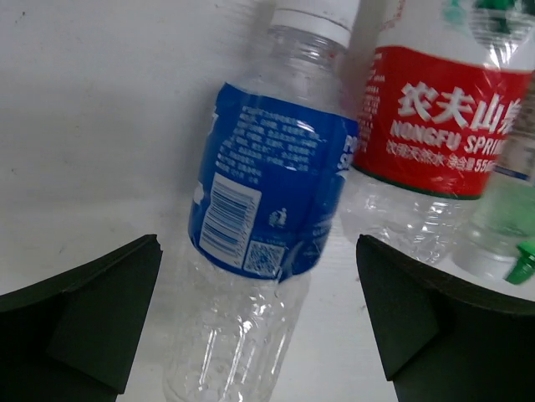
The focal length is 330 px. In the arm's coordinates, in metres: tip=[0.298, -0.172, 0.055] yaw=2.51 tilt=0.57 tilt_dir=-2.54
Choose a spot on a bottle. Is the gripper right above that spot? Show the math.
Bottle: pixel (281, 142)
Spot straight below the gripper: (257, 241)
Gap right in the image: about 0.006 m
Gap up in the image: about 0.048 m
Image right, in the arm's axes = (cos(yaw), sin(yaw)) = (cos(2.51), sin(2.51)) = (-0.807, 0.590)
Image up, in the arm's axes = (-sin(yaw), cos(yaw)) = (-0.590, -0.807)
Move = gap right * image right + gap up * image up = 0.006 * (-0.807, 0.590) + 0.048 * (-0.590, -0.807) = (-0.033, -0.035) m
Goal = tip + move = (0.298, -0.172) + (-0.033, -0.035) = (0.265, -0.207) m
Length of the move = sqrt((-0.033)^2 + (-0.035)^2) = 0.048 m
Lined up (within 0.02 m)? 0.048 >= 0.02, so no
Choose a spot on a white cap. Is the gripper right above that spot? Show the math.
White cap: pixel (328, 18)
Spot straight below the gripper: (257, 241)
Gap right in the image: about 0.029 m
Gap up in the image: about 0.091 m
Image right, in the arm's axes = (cos(yaw), sin(yaw)) = (cos(2.51), sin(2.51)) = (-0.807, 0.590)
Image up, in the arm's axes = (-sin(yaw), cos(yaw)) = (-0.590, -0.807)
Move = gap right * image right + gap up * image up = 0.029 * (-0.807, 0.590) + 0.091 * (-0.590, -0.807) = (-0.077, -0.056) m
Goal = tip + move = (0.298, -0.172) + (-0.077, -0.056) = (0.221, -0.228) m
Length of the move = sqrt((-0.077)^2 + (-0.056)^2) = 0.095 m
Lined up (within 0.02 m)? 0.095 >= 0.02, so no
